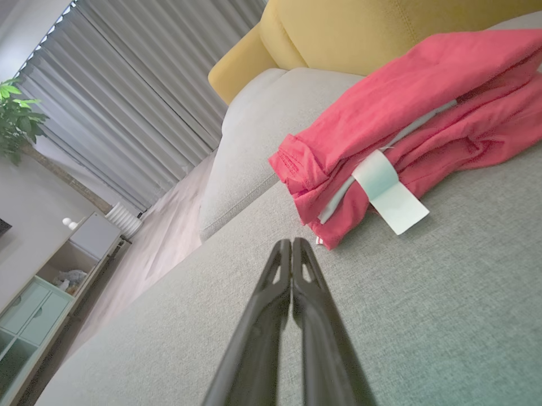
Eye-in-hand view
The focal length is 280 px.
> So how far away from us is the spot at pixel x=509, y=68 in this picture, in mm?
175 mm
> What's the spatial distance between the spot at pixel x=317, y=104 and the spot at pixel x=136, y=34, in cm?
334.3 cm
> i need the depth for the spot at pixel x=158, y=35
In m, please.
3.183 m
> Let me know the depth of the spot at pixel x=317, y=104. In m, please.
0.648 m
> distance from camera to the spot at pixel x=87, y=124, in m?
3.512 m
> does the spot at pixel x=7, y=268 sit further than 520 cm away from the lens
No
